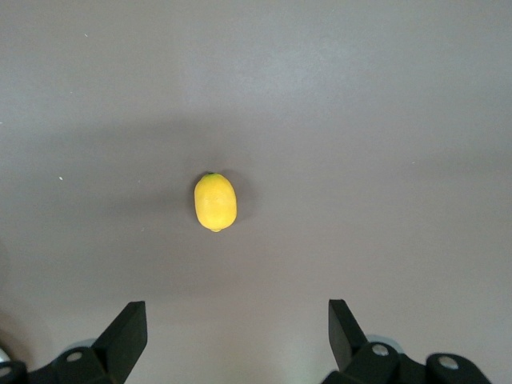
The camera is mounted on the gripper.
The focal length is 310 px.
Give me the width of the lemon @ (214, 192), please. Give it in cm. 6.0 cm
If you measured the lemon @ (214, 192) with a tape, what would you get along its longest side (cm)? 8.8 cm
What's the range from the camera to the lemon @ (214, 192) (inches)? 17.6 in
